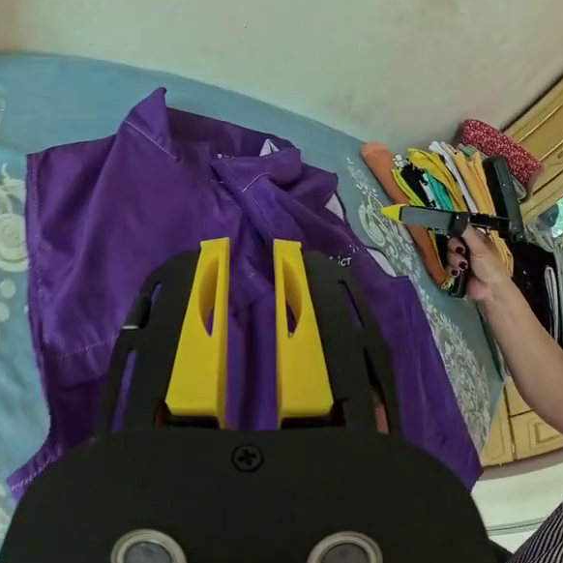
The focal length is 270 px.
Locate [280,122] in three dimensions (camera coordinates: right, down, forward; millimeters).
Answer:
(3, -291, 445)

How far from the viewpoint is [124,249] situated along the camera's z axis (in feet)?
0.589

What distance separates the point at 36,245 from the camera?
14.7 cm

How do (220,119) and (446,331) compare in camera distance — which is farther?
(446,331)

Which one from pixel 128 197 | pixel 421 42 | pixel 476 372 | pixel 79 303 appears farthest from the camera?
pixel 476 372

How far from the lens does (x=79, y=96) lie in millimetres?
213

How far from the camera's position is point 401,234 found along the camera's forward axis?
0.574 metres

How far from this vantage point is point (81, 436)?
0.415ft

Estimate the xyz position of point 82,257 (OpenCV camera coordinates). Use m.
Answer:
(-0.140, -0.014, 0.158)

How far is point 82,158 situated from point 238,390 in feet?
0.781

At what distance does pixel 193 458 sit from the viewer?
4.9cm

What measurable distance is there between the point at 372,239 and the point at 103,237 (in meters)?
0.427

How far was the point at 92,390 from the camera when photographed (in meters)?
0.143

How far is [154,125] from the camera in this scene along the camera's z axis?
0.217 m

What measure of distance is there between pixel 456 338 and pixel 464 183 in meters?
0.339

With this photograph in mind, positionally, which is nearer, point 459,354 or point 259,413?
point 259,413

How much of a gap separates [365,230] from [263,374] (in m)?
0.346

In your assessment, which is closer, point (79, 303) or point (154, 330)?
point (154, 330)

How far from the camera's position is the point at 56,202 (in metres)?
0.159

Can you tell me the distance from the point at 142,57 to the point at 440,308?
738mm

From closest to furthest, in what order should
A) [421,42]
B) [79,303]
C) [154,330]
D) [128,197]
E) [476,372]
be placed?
[154,330], [79,303], [128,197], [421,42], [476,372]

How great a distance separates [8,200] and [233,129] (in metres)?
0.286

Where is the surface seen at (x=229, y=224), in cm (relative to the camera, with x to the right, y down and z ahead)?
(-4.7, -5.2, 24.1)
